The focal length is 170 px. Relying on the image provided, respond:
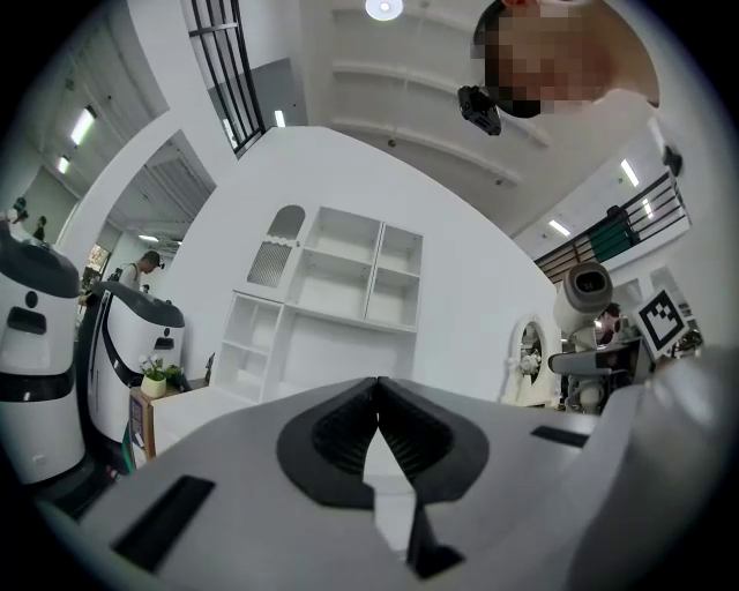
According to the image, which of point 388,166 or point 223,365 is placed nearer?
point 223,365

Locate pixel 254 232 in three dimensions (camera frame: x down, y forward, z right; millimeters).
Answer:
(-494, 1201, -952)

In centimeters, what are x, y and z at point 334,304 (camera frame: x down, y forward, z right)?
(6.5, 109.3, -24.8)

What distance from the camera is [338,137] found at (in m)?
1.721

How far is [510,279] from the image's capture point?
4.644 feet

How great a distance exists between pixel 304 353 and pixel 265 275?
0.529m

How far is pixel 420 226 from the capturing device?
55.40 inches

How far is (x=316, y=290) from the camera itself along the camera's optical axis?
3.606 ft

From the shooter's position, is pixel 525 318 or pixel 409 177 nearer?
pixel 525 318

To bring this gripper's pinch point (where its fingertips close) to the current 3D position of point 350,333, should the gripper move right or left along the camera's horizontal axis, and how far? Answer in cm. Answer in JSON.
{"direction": "left", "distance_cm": 15.4}

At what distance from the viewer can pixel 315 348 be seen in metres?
1.035

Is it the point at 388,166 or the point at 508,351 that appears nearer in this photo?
the point at 508,351

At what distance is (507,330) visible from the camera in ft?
4.106

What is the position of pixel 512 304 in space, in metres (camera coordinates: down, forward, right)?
(0.093, 1.337, 1.258)

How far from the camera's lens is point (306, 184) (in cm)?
140.3

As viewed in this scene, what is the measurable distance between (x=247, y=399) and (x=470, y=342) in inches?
55.95

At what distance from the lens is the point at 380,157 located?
5.439 feet

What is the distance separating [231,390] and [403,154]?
5693 millimetres

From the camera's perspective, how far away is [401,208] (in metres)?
1.439

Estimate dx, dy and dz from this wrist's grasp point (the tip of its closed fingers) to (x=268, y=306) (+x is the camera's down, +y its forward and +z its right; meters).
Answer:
(0.015, 0.751, -0.576)

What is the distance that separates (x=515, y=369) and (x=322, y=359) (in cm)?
144.9

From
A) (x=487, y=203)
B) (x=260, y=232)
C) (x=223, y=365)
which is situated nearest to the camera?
(x=223, y=365)

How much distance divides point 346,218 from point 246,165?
5.338 ft

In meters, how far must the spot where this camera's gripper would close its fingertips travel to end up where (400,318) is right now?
1.055

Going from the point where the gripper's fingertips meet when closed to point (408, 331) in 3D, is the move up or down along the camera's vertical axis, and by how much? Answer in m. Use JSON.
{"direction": "down", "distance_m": 0.147}

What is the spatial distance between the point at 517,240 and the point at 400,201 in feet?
18.435

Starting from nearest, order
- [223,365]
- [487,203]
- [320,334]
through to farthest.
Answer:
[223,365] → [320,334] → [487,203]
